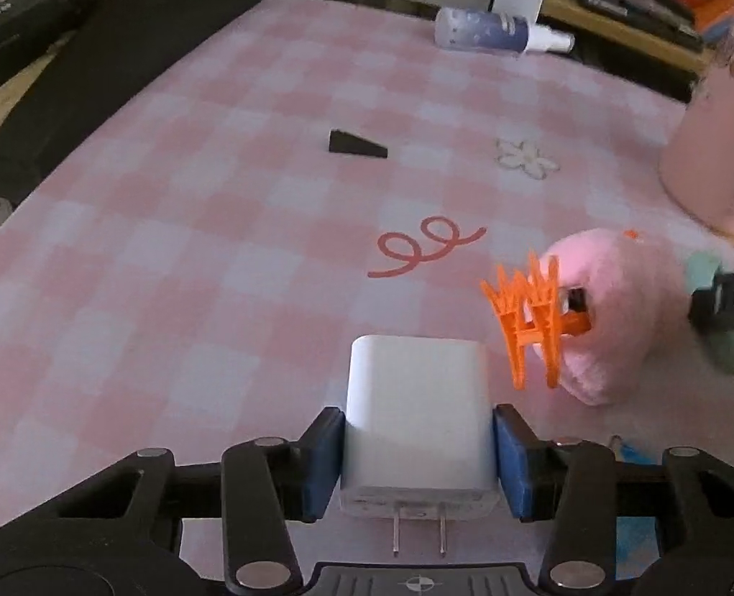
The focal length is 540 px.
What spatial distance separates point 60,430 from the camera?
0.546 feet

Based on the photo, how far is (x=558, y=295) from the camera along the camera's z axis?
17.7 centimetres

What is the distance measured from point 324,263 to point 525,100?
21.6 cm

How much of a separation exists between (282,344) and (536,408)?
0.099 metres

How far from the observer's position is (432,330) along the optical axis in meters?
0.212

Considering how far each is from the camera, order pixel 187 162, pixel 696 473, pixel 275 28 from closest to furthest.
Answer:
pixel 696 473 < pixel 187 162 < pixel 275 28

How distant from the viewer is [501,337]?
21.4 cm

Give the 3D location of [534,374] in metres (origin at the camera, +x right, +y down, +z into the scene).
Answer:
(0.066, 0.030, 0.203)

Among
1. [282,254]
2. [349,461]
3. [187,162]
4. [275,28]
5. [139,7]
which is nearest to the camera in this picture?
[349,461]

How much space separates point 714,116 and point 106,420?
0.339 metres

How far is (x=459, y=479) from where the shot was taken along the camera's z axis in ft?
0.407

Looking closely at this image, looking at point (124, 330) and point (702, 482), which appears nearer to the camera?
point (702, 482)

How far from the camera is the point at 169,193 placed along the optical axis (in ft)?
0.813

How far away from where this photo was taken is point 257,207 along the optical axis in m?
0.248

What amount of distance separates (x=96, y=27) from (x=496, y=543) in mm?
374

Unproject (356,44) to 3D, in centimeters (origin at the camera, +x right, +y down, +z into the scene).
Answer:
(-1.1, -19.0, 37.3)

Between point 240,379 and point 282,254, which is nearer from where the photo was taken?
point 240,379

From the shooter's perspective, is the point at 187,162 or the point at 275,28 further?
the point at 275,28

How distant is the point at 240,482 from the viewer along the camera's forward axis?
86 mm

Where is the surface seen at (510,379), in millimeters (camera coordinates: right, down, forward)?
(55, 32, 201)

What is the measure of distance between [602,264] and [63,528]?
176 mm

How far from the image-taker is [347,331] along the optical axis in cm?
20.8
